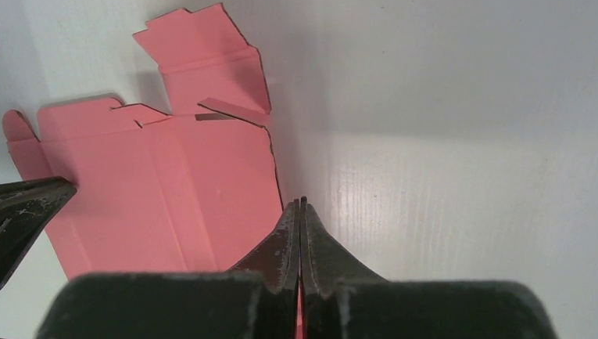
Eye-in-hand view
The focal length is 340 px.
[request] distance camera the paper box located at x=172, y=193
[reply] About 0.224 metres.
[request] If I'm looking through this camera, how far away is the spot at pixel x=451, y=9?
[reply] I'd say 0.158 metres.
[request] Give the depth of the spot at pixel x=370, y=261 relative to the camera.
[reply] Its depth is about 0.214 metres.
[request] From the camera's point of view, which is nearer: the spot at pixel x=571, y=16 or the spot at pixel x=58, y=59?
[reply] It looks like the spot at pixel x=571, y=16 is nearer.
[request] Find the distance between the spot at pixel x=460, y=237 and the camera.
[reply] About 0.197 metres from the camera.
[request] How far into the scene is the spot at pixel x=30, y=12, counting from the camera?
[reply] Looks like 0.199 metres.
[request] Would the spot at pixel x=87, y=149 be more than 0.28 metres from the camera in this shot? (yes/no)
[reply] No
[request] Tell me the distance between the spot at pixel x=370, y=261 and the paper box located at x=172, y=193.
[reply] Close to 0.137 metres.
